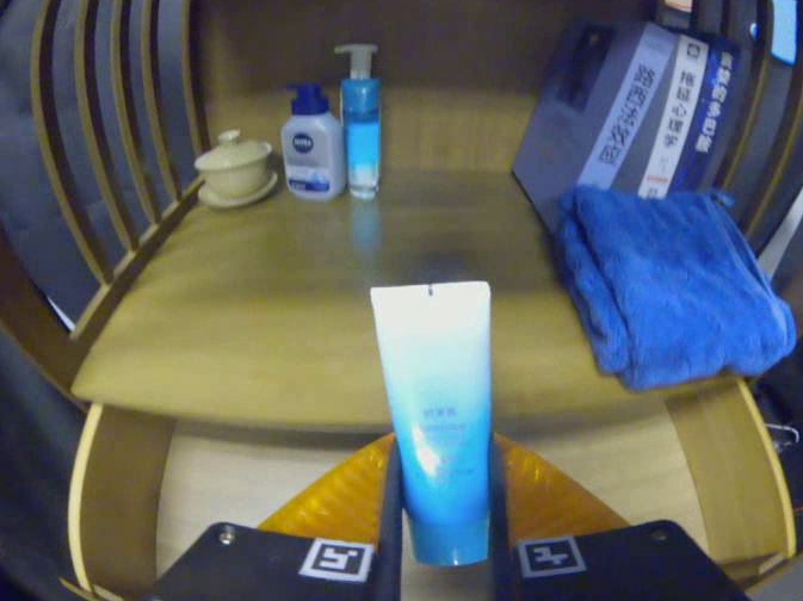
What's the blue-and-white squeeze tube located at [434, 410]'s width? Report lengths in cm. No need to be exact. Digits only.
3
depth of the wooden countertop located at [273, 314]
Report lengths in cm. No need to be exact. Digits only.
25
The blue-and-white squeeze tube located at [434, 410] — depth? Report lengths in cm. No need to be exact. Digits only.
11
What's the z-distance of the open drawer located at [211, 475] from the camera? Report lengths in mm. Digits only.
255
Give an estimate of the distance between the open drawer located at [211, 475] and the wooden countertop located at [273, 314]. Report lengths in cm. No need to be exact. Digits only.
18
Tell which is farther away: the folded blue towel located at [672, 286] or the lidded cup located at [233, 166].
lidded cup
